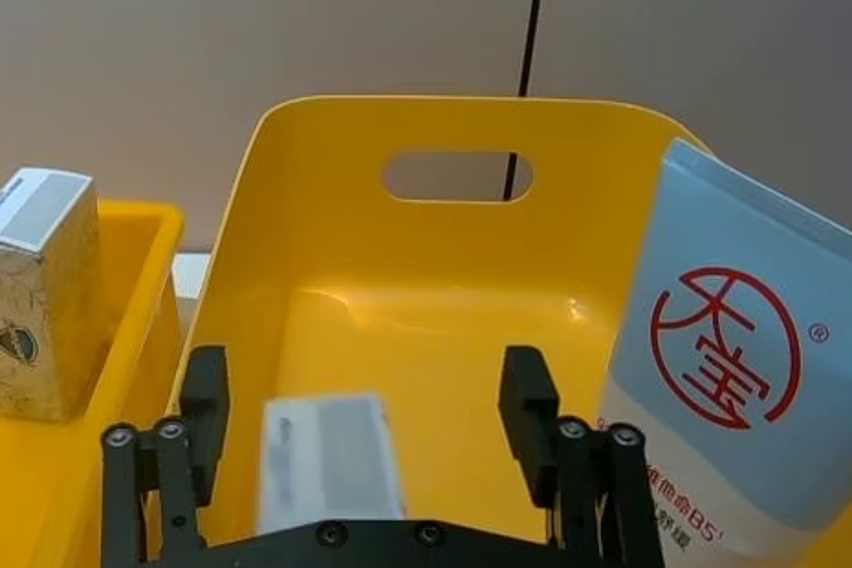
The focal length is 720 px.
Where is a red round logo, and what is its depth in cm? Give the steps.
Pixel: (724, 336)
Opposite edges: (725, 268), (725, 427)
Apparent size = 427 - 268 = 159 px
True size: about 3.8 cm
Distance = focal length * true size / apparent size = 720 * 3.8 / 159 = 17.2 cm
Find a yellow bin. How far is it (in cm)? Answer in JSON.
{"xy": [345, 286], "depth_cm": 41.6}
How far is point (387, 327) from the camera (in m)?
0.40
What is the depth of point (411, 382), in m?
0.37
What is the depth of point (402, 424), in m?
0.34
